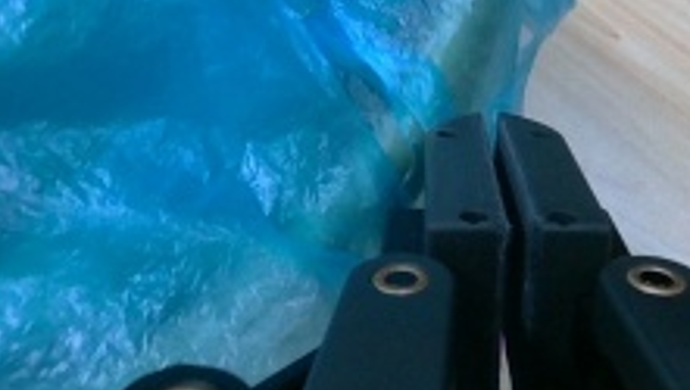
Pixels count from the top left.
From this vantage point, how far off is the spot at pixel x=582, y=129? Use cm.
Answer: Somewhere near 32.0 cm.
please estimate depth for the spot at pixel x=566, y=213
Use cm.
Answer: Close to 7.7 cm.
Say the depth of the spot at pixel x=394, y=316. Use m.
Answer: That's 0.067 m.
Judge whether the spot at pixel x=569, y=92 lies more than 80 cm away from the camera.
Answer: no
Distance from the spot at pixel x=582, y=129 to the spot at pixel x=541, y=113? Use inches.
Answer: Just about 0.9 in.
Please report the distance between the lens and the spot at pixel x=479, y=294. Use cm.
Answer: Looks like 7.8 cm.
